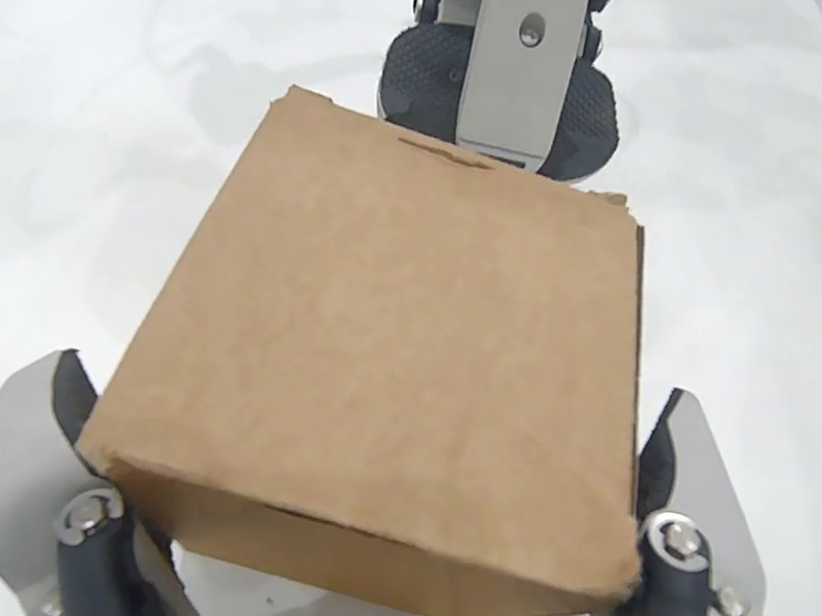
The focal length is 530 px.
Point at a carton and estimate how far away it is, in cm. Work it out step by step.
Pixel: (394, 354)
Opposite edges: (162, 290), (635, 452)
Apparent span = √((635 − 162)² + (452 − 290)²) = 500 px
Physical span ≈ 8.3 cm
Depth = focal length × physical span / apparent span = 530 × 8.3 / 500 = 8.8 cm
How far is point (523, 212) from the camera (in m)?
0.10
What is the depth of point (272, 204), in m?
0.10
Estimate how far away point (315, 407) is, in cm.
7.9
